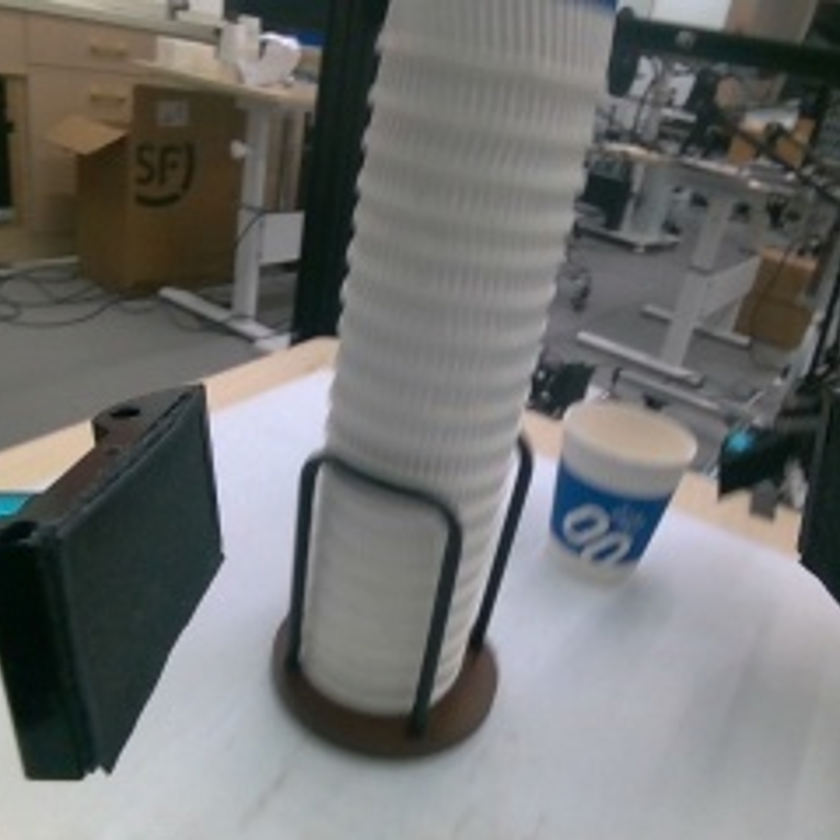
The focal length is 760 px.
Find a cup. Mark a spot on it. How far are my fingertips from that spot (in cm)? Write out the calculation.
Where the fingertips would meet: at (511, 461), depth ≈ 11.2 cm
Cup: at (628, 449), depth ≈ 43.4 cm
Forward = object depth - fingertip depth = 43.4 - 11.2 = 32.2 cm
Right of the fingertips ≈ 9.8 cm
Down from the fingertips ≈ 1.3 cm
Straight-line distance = sqrt(forward^2 + right^2 + down^2) = sqrt(32.2^2 + 9.8^2 + 1.3^2) = 33.7 cm
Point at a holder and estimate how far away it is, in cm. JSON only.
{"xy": [397, 736], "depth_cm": 32.0}
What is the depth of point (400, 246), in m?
0.25
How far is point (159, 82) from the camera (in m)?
2.21
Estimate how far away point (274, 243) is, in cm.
221.1
